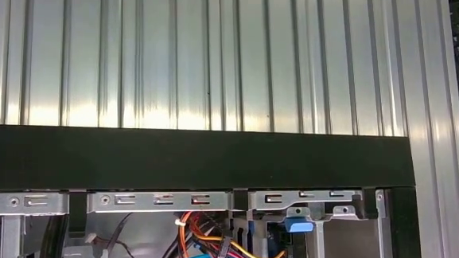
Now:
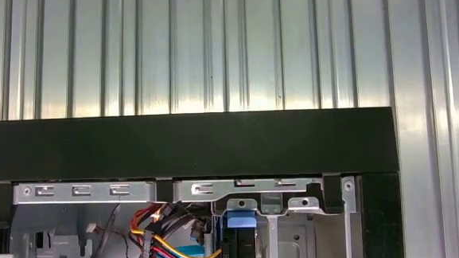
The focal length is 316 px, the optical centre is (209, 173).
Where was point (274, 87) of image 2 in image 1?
[265, 107]
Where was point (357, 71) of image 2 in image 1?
[330, 99]
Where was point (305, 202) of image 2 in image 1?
[345, 210]
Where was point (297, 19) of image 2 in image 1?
[283, 49]
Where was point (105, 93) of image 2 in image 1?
[103, 99]
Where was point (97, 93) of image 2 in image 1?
[94, 98]
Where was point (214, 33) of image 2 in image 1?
[212, 52]
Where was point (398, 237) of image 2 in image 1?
[417, 236]
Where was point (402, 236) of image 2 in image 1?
[418, 235]
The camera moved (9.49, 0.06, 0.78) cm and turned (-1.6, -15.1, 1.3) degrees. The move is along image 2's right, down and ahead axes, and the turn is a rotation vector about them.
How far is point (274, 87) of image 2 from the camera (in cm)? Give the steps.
Match in image 1: (265, 107)
Lens distortion: small
Without the rotation = (265, 107) rotated by (1.6, 15.1, -1.3) degrees = (356, 89)
Shift in x = 356 - 274 = 82 px
Pixels from centre = 356 - 209 = 147 px
Depth = (focal length × move right - pixels from centre × move ahead) / shift = (316 × 9.49 - 147 × 0.78) / 82 = (2998.84 - 114.66) / 82 = 2884.18 / 82 = 35.2 cm
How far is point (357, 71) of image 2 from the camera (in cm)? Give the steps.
Match in image 1: (330, 99)
Lens distortion: small
Without the rotation = (330, 99) rotated by (1.6, 15.1, -1.3) degrees = (438, 73)
Shift in x = 438 - 357 = 81 px
Pixels from centre = 438 - 209 = 229 px
Depth = (focal length × move right - pixels from centre × move ahead) / shift = (316 × 9.49 - 229 × 0.78) / 81 = (2998.84 - 178.62) / 81 = 2820.22 / 81 = 34.8 cm
